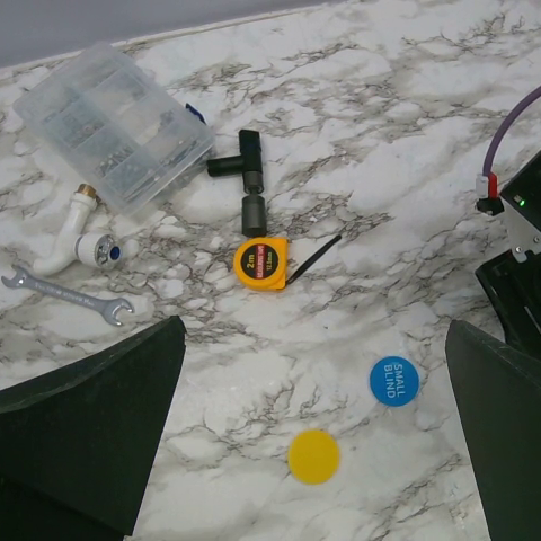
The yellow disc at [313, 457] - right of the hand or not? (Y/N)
N

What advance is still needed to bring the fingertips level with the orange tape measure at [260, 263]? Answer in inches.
~9.0 in

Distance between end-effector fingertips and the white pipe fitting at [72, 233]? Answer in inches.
~16.9 in

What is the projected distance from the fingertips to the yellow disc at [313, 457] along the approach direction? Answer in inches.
~2.3 in

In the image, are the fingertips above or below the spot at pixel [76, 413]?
above

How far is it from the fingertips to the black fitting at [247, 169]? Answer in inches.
~15.2 in

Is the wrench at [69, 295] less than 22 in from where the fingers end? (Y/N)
Y

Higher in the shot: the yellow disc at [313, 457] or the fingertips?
the fingertips

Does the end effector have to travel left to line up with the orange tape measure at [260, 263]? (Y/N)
Y

